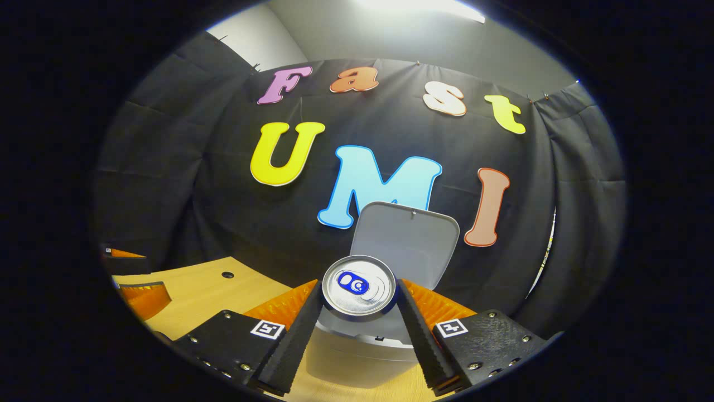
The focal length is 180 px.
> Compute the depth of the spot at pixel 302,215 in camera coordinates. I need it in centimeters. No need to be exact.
roughly 56 cm
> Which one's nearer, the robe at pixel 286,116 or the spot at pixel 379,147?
I can't see the robe here.
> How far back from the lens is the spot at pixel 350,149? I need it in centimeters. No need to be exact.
roughly 53 cm
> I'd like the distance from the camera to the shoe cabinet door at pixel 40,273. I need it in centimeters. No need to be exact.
I can't see the shoe cabinet door here.
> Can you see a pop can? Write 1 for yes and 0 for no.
1
